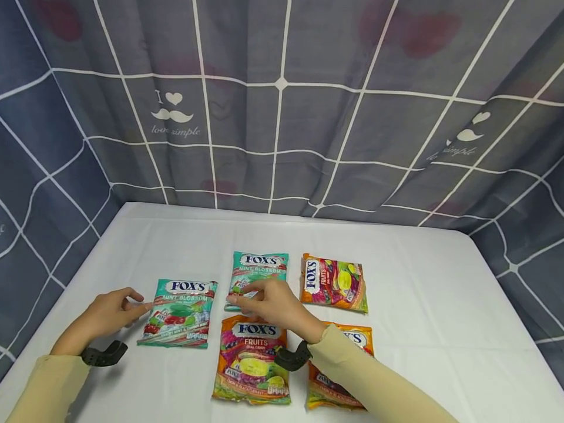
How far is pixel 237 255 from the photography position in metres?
0.669

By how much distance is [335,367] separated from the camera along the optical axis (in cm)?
39.6

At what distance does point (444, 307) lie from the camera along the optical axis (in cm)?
64.1

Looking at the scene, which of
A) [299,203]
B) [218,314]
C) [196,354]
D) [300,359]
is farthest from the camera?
[299,203]

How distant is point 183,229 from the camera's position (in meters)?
0.725

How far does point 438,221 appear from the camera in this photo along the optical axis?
2.643 ft

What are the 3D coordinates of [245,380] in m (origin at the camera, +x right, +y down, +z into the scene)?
(-0.064, 0.324, 0.463)

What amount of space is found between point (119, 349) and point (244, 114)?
51.4cm

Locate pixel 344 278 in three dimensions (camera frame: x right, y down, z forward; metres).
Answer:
(0.142, 0.168, 0.641)

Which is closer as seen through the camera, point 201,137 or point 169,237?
point 201,137

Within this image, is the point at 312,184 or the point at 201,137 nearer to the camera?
the point at 201,137

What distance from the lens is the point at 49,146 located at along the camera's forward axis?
0.489 meters

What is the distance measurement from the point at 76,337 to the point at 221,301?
27.1 cm

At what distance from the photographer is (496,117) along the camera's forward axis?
561 mm

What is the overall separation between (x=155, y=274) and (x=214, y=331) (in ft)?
0.655

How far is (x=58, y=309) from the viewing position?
0.523m

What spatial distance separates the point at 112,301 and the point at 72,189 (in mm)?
312

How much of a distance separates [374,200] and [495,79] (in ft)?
1.109

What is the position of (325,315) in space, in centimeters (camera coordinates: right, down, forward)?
(9.2, 25.1, 60.4)

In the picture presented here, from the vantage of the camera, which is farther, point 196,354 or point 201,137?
point 201,137

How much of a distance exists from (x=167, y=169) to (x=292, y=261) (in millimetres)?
413

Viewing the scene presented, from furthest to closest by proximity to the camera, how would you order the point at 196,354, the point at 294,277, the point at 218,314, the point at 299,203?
1. the point at 299,203
2. the point at 294,277
3. the point at 218,314
4. the point at 196,354

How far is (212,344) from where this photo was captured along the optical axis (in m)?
0.521
